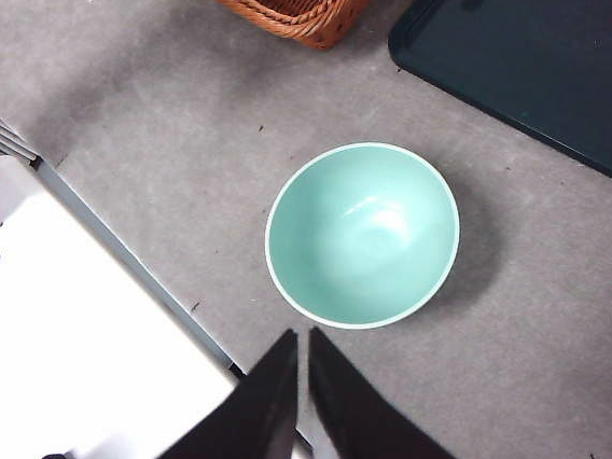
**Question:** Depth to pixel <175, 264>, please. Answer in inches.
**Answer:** 15.5 in

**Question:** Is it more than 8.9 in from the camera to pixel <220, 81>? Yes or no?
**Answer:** yes

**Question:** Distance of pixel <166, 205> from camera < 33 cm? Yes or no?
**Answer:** no

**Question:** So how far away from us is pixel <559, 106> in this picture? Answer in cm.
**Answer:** 33.5 cm

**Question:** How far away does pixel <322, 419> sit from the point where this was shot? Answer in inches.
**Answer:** 3.7 in

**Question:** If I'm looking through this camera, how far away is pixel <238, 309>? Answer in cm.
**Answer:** 36.5 cm

